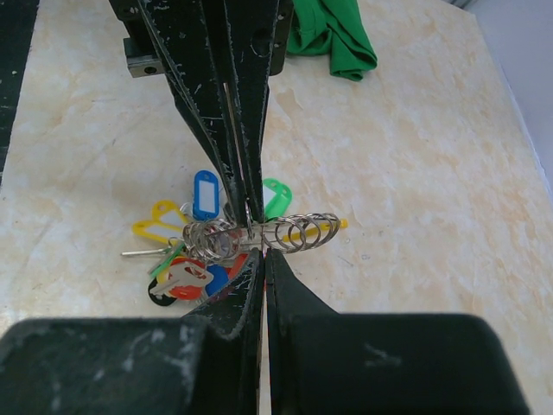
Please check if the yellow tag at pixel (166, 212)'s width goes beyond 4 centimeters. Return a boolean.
False

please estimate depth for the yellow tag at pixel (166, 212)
27.8 centimeters

